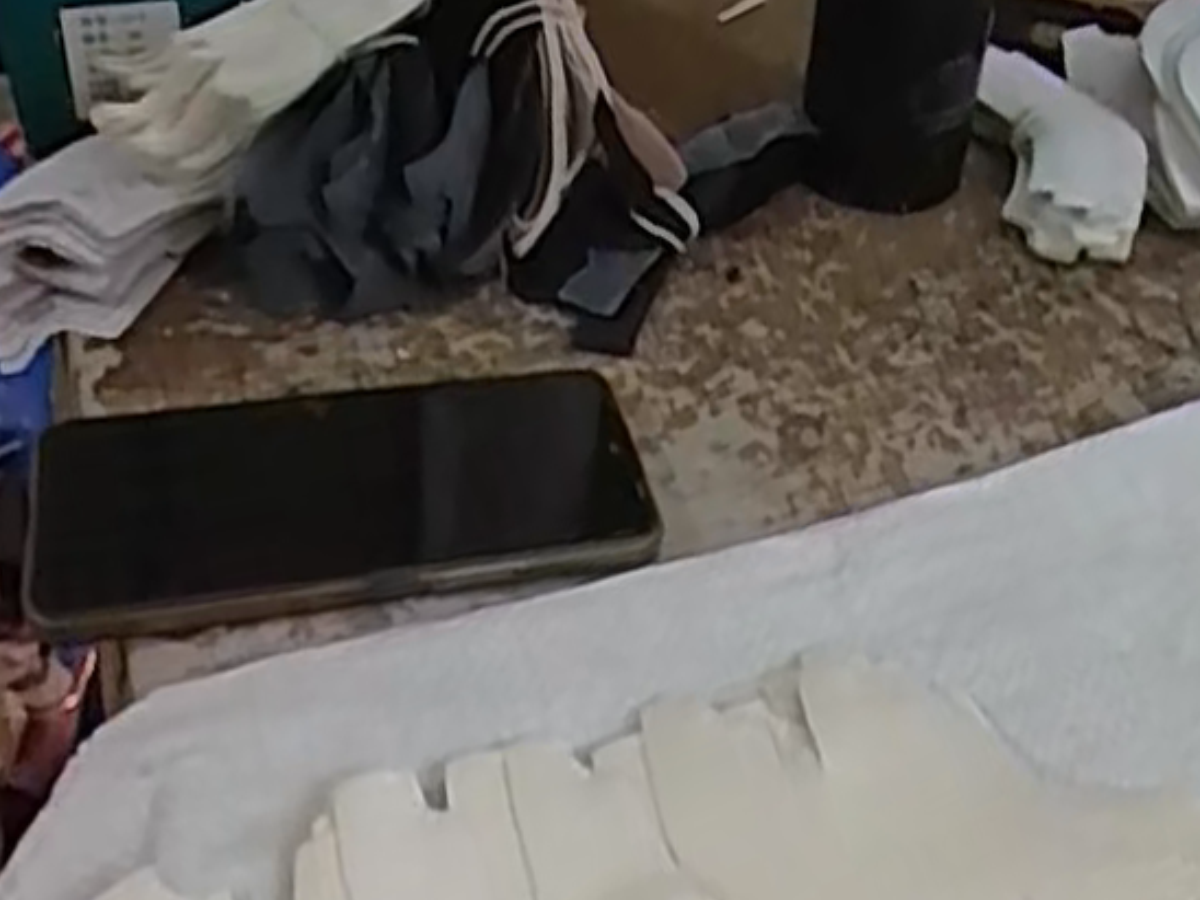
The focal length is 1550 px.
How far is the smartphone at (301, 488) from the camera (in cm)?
42.9
